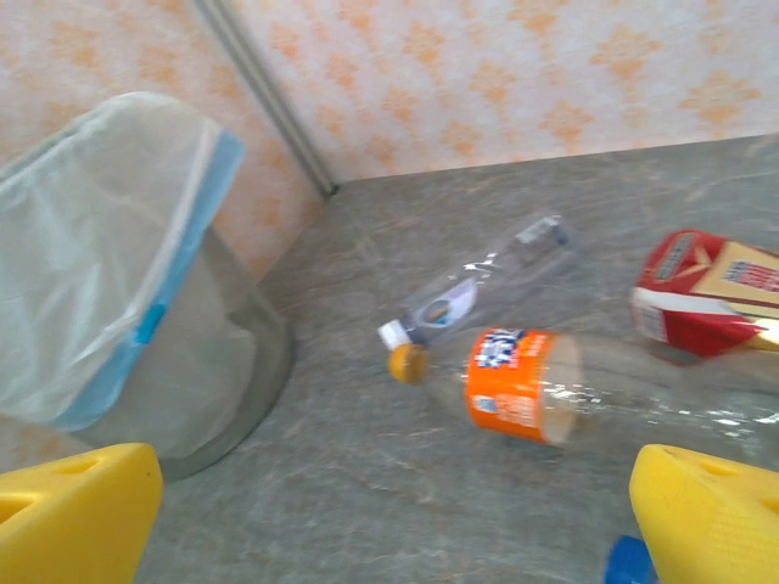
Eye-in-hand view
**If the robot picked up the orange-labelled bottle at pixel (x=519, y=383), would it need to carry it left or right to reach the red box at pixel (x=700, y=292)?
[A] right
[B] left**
A

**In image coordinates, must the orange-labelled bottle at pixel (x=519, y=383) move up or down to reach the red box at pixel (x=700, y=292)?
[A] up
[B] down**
A

